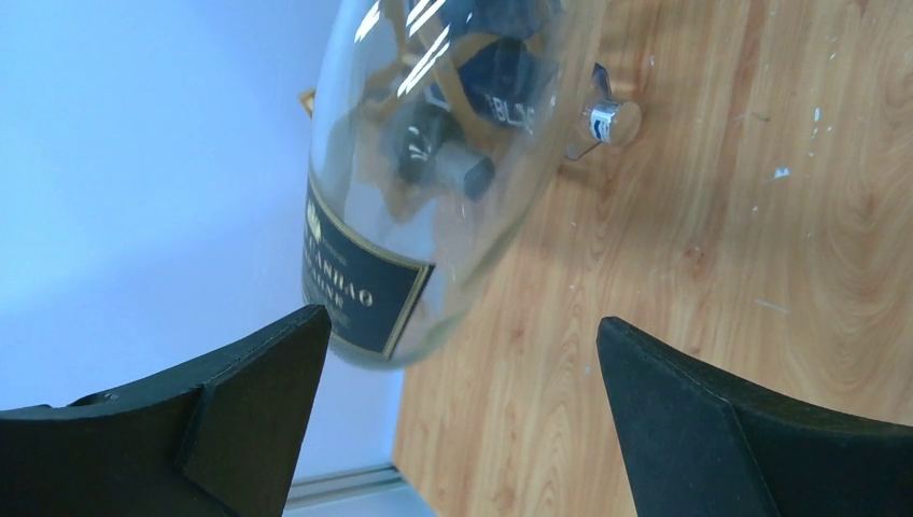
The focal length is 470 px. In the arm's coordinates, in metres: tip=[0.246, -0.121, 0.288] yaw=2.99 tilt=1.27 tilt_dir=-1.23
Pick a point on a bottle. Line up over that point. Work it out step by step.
Bottle: at (451, 92)
Going straight down, the gripper lands at: (822, 329)
Gap right in the picture ≈ 0.010 m (as if seen from straight overhead; perspective puts the point's pixel left of the landing spot)
Gap up in the picture ≈ 0.069 m
Picture right, in the arm's axes = (cos(yaw), sin(yaw)) = (cos(2.99), sin(2.99)) = (-0.989, 0.151)
Picture up, in the arm's axes = (-sin(yaw), cos(yaw)) = (-0.151, -0.989)
Move = gap right × picture right + gap up × picture up = 0.010 × (-0.989, 0.151) + 0.069 × (-0.151, -0.989) = (-0.020, -0.067) m
New position = tip + move = (0.246, -0.121) + (-0.020, -0.067) = (0.226, -0.188) m
Length of the move = √((-0.020)² + (-0.067)²) = 0.070 m
Lined up before moving (within 0.02 m)? 0.070 ≥ 0.02, so no
